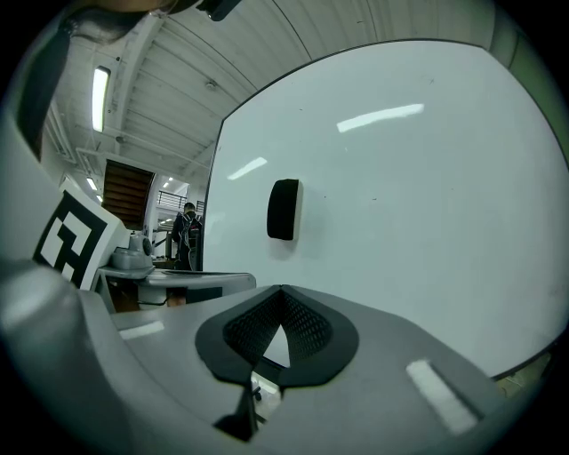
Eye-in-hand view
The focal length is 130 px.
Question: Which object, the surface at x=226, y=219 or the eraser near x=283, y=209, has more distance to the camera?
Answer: I'd go with the surface at x=226, y=219.

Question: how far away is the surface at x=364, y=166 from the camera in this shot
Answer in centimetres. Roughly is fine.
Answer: Somewhere near 19 centimetres.

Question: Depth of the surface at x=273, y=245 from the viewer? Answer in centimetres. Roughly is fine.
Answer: Roughly 27 centimetres.

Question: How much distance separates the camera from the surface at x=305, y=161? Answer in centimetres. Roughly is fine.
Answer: 25 centimetres from the camera.

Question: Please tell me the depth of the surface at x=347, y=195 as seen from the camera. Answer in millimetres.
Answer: It's roughly 200 millimetres from the lens.

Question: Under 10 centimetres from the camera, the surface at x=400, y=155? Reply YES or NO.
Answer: NO

